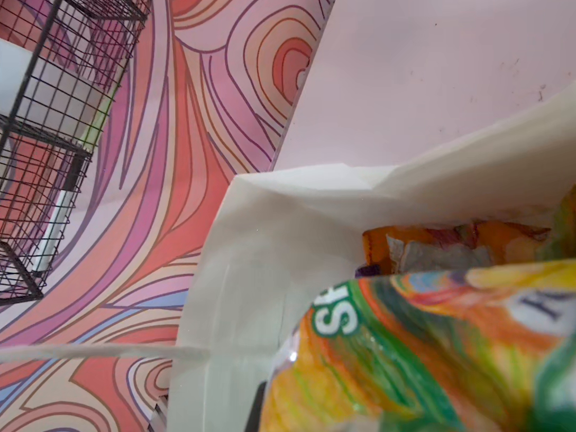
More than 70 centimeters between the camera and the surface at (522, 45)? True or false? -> false
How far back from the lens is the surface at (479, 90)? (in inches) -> 14.0 inches
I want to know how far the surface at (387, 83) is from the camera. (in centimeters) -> 43.3 centimeters
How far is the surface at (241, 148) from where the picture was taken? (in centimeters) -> 56.5 centimeters
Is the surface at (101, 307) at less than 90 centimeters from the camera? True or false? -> true
